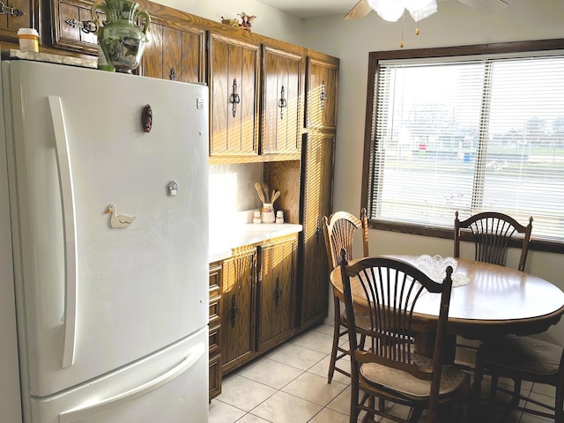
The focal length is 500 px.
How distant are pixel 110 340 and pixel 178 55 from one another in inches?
58.5

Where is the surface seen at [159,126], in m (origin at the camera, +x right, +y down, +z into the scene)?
(-0.45, -0.31, 1.84)

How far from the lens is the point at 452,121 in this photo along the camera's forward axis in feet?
12.0

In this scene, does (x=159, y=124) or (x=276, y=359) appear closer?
(x=159, y=124)

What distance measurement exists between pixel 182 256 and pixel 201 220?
18cm

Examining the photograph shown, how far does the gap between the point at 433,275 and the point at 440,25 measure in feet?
6.35

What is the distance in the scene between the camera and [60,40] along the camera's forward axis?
201 cm

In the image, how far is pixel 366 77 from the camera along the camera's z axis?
3.96 m

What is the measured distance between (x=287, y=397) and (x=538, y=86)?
2590 mm

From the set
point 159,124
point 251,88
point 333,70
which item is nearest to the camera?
point 159,124

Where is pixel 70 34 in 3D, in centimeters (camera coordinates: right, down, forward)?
(-87, -72, 204)

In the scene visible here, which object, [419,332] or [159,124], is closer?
[159,124]

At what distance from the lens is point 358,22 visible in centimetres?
393

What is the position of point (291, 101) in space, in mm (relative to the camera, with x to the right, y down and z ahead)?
(65, -769, 3504)

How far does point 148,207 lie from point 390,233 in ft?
8.30

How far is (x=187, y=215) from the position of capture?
2.02 metres

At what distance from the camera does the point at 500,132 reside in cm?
350

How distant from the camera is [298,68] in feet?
11.6

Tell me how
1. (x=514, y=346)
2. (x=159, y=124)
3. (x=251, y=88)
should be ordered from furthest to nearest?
(x=251, y=88) → (x=514, y=346) → (x=159, y=124)

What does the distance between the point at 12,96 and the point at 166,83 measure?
548 millimetres

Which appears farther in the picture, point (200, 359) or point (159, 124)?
point (200, 359)

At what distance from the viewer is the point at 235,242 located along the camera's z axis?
120 inches

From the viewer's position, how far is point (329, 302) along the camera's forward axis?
4.25 metres
